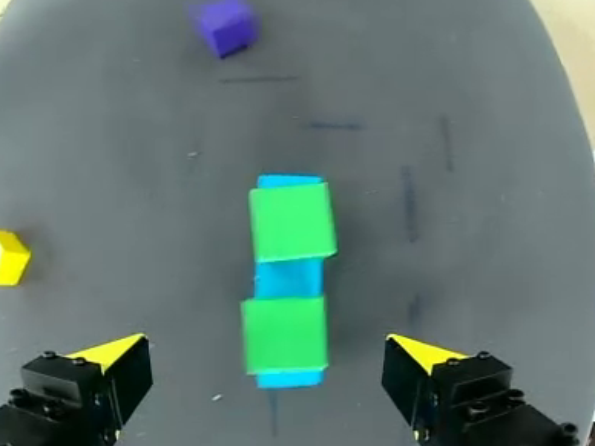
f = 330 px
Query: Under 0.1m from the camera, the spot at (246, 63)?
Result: No.
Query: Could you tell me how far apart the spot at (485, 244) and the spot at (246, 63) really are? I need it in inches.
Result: 8in.
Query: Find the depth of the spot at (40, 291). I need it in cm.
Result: 17cm.
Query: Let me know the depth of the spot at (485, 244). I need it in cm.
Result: 18cm.
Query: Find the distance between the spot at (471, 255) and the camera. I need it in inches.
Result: 7in.
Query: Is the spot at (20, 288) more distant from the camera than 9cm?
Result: Yes.
